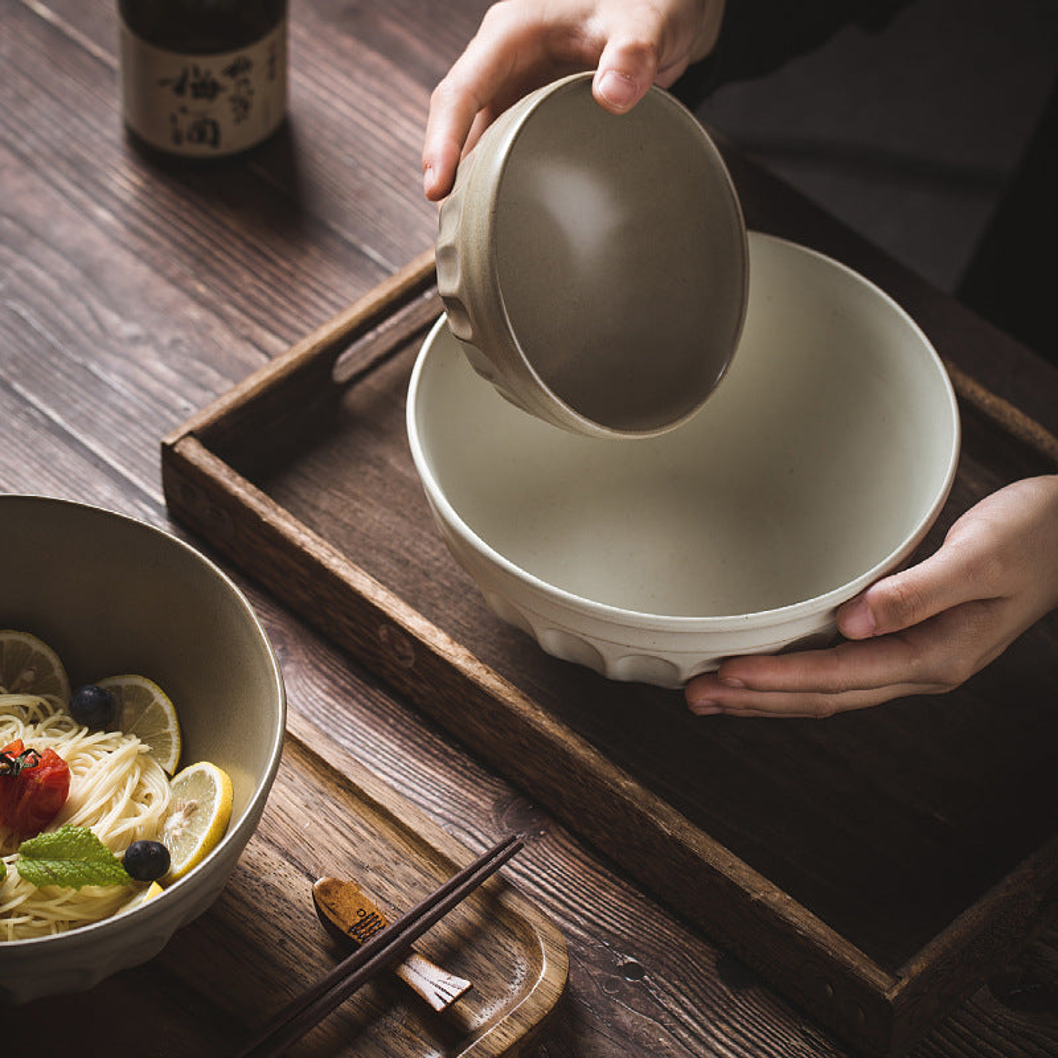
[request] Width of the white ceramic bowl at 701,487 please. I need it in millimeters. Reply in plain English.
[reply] The breadth of the white ceramic bowl at 701,487 is about 228mm.
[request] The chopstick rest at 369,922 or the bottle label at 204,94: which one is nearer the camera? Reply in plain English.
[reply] In this photo, of the chopstick rest at 369,922 and the bottle label at 204,94, the one closer to the camera is the chopstick rest.
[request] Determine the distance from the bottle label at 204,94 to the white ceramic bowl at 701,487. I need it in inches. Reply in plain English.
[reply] The real-world distance between the bottle label at 204,94 and the white ceramic bowl at 701,487 is approximately 11.8in.
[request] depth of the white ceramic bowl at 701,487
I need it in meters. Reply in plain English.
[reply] The white ceramic bowl at 701,487 is at a depth of 0.938m.
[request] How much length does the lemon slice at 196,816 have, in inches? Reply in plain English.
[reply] Based on the photo, the length of the lemon slice at 196,816 is estimated at 1.7in.
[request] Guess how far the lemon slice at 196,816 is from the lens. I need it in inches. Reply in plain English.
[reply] The distance between the lens and the lemon slice at 196,816 is 28.7in.
